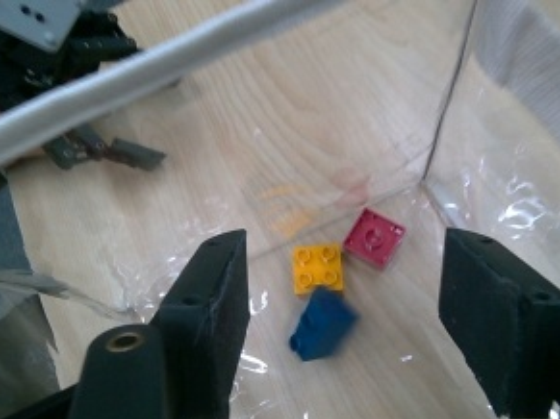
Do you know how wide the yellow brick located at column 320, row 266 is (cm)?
3.2 cm

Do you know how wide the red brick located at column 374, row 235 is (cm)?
3.1 cm

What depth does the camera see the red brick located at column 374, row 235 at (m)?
0.283 m

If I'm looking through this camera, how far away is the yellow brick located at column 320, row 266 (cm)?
27.0 cm

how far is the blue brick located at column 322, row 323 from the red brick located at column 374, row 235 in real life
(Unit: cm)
7.0 cm

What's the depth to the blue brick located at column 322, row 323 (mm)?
256 mm

